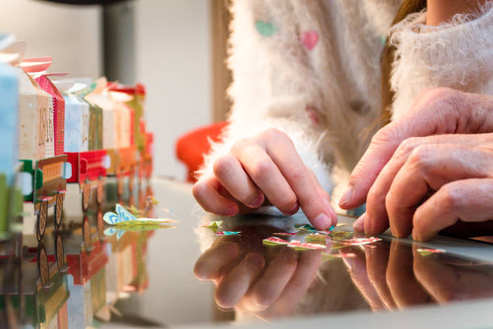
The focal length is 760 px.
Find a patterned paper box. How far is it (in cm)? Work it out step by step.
Pixel: (35, 120)
Edges: (26, 73), (38, 159)
Span in the image = sqrt((38 - 26)**2 + (159 - 73)**2) = 87 px
True span ~ 6.6 cm
Depth = focal length * true span / span in the image = 760 * 6.6 / 87 = 57.7 cm
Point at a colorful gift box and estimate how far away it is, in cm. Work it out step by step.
Pixel: (55, 93)
Edges: (38, 58), (63, 153)
Span in the image = sqrt((63 - 38)**2 + (153 - 58)**2) = 98 px
True span ~ 8.4 cm
Depth = focal length * true span / span in the image = 760 * 8.4 / 98 = 65.1 cm
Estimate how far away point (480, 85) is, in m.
0.811
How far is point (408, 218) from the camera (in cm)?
63.5
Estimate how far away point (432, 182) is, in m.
0.604
